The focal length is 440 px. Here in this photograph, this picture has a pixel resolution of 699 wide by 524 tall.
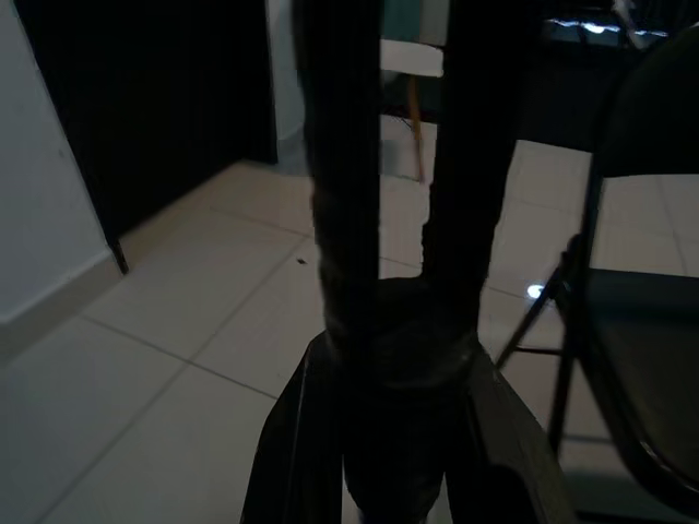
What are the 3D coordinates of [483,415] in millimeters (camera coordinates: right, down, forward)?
(21, 25, 71)

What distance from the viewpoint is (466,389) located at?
7.3 cm

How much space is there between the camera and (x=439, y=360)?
65 millimetres

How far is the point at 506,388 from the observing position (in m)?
0.080

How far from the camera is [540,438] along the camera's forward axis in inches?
2.86

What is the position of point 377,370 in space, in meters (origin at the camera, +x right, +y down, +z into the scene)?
(0.004, 0.016, 0.064)

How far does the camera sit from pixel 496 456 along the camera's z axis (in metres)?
0.065

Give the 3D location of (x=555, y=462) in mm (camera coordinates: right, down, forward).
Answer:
(32, 33, 71)

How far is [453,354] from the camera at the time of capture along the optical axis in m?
0.067

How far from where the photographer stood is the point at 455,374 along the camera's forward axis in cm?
6.6

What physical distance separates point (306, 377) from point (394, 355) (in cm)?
2.1

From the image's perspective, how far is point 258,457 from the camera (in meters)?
0.070

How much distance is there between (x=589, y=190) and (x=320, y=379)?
21.64 inches

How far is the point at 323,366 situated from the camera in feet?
0.258
